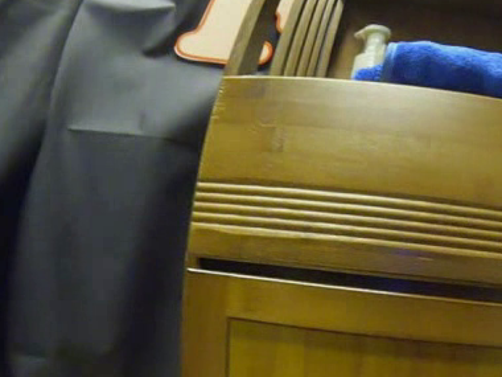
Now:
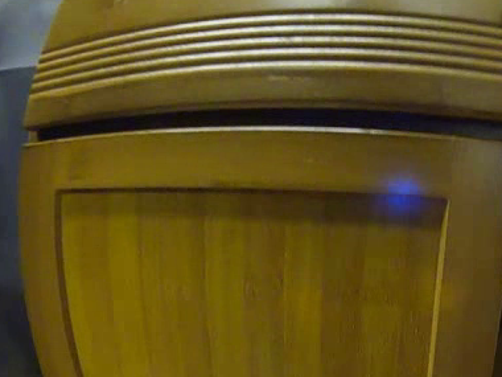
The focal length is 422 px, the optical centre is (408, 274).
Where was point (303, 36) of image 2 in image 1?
[440, 223]
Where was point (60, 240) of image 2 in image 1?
[226, 355]
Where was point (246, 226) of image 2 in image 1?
[395, 362]
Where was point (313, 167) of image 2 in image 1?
[447, 325]
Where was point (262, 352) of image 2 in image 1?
out of view
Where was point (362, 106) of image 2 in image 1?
[483, 284]
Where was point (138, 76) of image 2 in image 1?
[307, 237]
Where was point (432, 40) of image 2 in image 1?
out of view
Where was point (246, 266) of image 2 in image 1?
out of view
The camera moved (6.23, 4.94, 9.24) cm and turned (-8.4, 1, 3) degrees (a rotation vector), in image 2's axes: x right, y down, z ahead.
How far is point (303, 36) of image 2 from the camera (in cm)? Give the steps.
Match in image 1: (440, 223)
Lens distortion: too large to triangulate
Depth: about 16.0 cm
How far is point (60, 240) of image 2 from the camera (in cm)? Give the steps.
Match in image 1: (226, 355)
Lens distortion: too large to triangulate
Depth: about 16.6 cm
